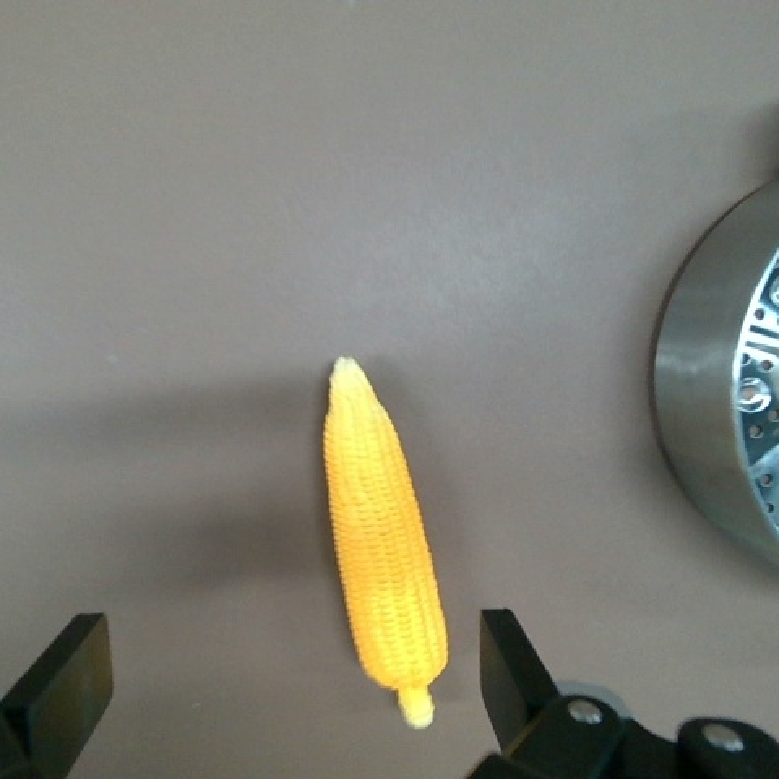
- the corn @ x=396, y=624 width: 4.5 cm.
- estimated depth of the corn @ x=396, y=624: 31.0 cm.
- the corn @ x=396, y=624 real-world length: 19.9 cm.
